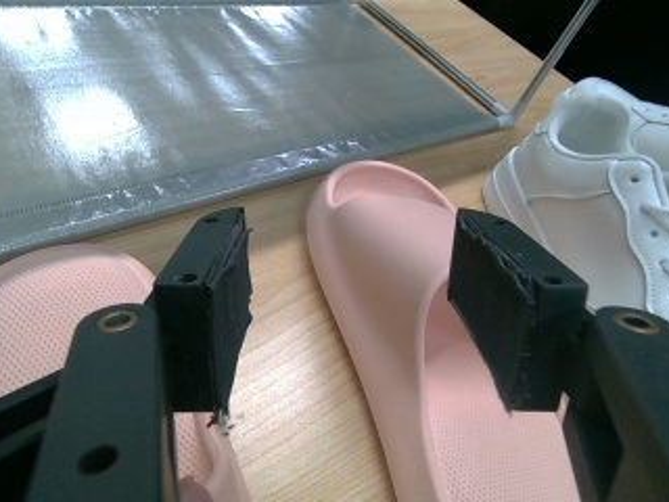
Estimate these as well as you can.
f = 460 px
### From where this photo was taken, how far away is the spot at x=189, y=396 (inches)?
Around 3.3 inches.

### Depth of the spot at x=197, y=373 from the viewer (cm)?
I'd estimate 8.1 centimeters.

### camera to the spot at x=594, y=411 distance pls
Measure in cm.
I'd say 7.2 centimeters.

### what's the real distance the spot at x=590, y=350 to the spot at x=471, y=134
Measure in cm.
Just about 38.8 centimeters.

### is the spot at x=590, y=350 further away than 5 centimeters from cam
yes

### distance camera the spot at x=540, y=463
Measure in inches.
Roughly 7.8 inches.

